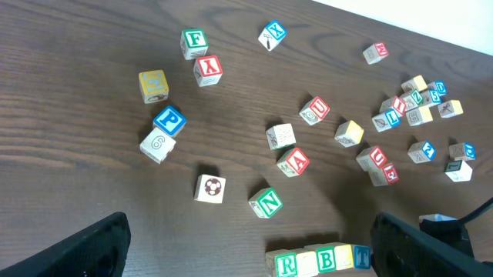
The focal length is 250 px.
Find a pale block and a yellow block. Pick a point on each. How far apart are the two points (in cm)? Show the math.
Pale block: at (211, 184), depth ≈ 30.5 cm
Yellow block: at (152, 81), depth ≈ 31.1 cm
Offset across the image ≈ 14.7 cm
Depth offset = 31.1 - 30.5 = 0.6 cm
Total distance = sqrt(offset across the image^2 + depth offset^2) = sqrt(14.7^2 + 0.6^2) = 14.7 cm
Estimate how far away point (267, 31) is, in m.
0.40
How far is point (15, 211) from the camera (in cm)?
25.5
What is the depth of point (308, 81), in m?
0.45
